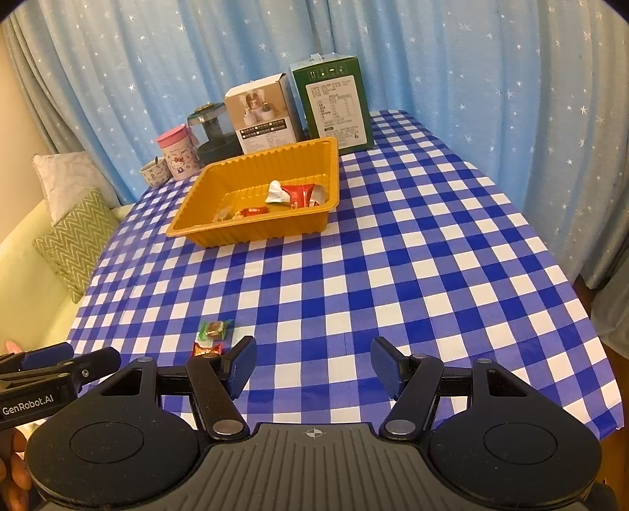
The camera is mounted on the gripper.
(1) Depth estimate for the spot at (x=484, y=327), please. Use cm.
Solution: about 26.1 centimetres
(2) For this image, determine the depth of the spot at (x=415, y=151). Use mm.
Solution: about 521 millimetres
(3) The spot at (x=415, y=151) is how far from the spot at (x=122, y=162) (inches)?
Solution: about 51.0 inches
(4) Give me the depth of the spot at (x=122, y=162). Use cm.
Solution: about 111.6 centimetres
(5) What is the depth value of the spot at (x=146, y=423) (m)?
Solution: about 0.052 metres
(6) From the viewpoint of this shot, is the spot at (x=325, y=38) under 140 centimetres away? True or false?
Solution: true
